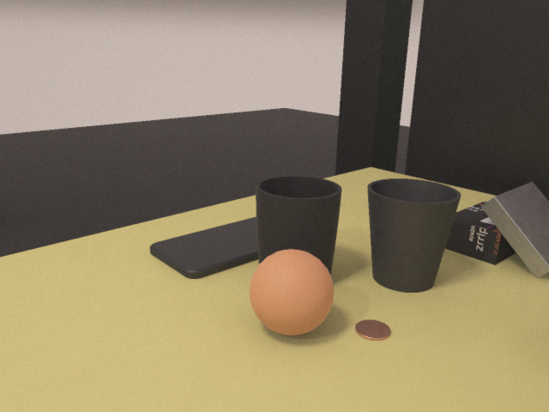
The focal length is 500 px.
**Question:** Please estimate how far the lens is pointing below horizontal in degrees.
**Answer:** 18

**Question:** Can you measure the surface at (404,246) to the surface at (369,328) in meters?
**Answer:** 0.074

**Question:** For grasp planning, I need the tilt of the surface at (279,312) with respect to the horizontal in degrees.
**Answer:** 89

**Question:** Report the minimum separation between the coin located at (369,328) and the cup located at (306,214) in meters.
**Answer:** 0.053

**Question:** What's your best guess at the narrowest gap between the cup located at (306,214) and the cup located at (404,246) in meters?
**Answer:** 0.022

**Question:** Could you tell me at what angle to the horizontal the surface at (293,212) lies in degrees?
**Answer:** 88

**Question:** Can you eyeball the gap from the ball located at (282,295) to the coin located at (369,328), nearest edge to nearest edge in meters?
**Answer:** 0.024

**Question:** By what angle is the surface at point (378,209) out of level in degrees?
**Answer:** 82

